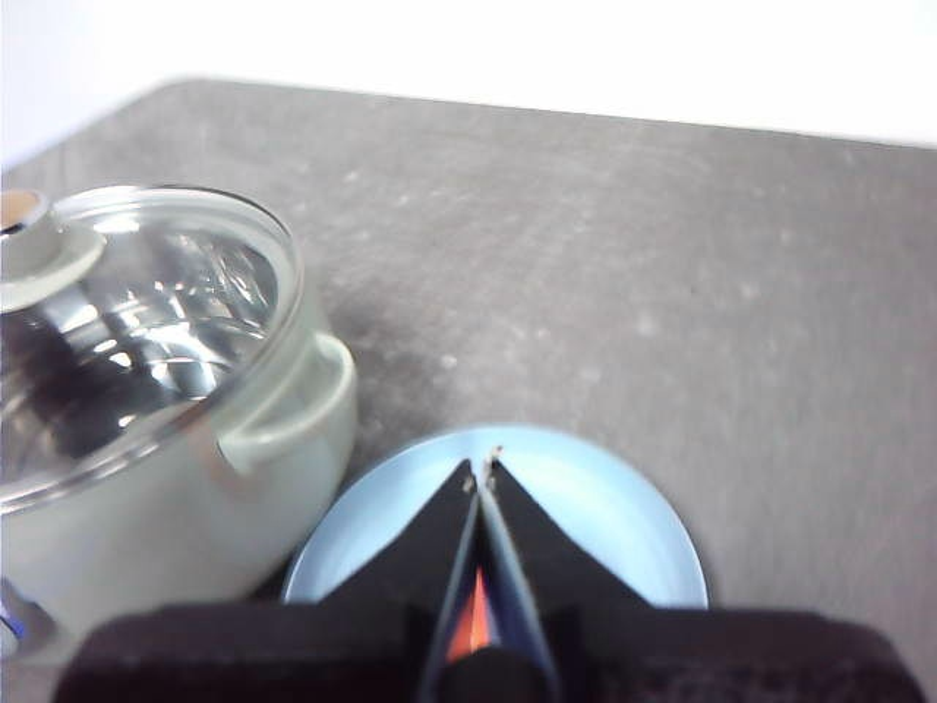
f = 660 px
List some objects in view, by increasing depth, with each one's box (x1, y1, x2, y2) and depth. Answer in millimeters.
- light blue plate: [283, 425, 707, 608]; 365 mm
- pot with glass lid: [0, 186, 356, 658]; 449 mm

